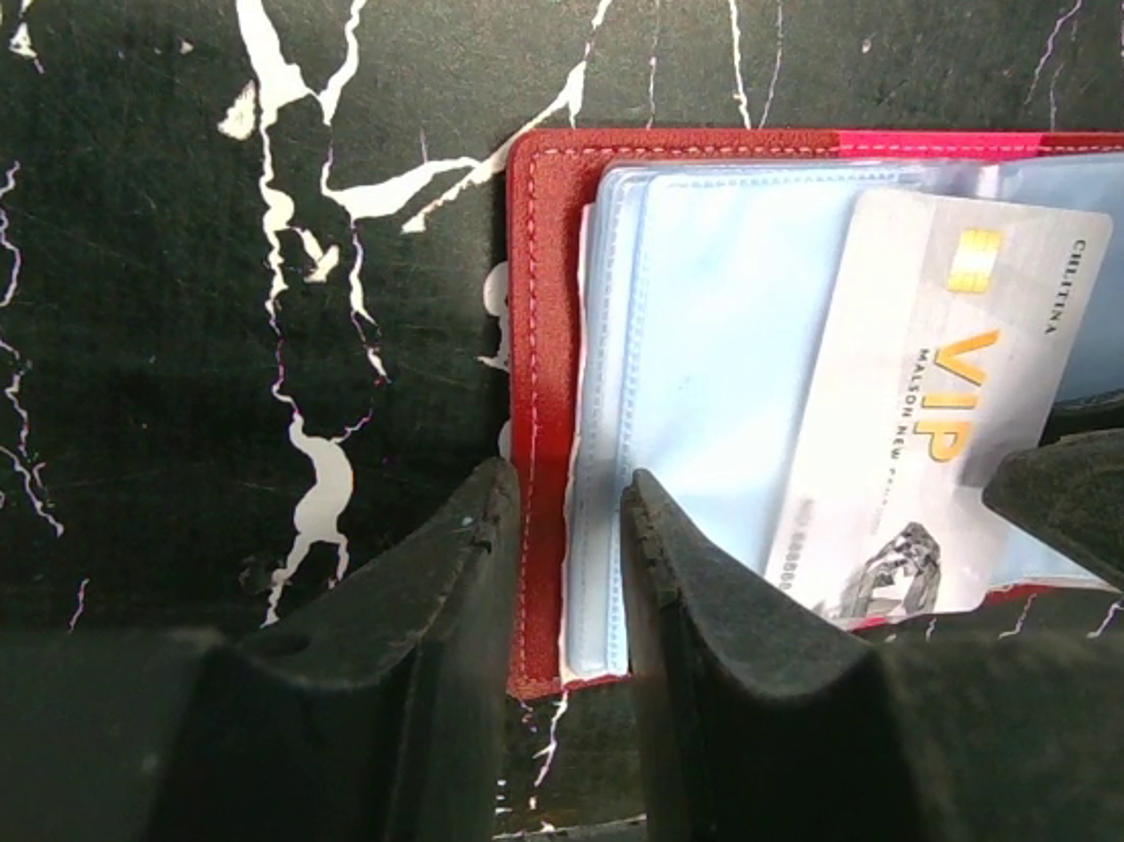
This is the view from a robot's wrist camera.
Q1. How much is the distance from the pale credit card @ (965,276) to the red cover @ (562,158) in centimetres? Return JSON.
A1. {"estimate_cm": 7.6}

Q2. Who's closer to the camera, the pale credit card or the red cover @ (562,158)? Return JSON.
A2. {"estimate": "red cover"}

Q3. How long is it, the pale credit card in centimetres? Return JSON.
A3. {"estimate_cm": 8.4}

